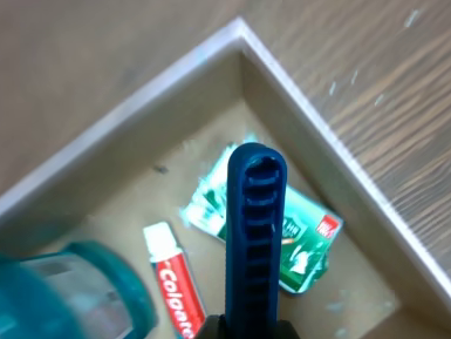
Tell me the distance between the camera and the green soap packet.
23.3 centimetres

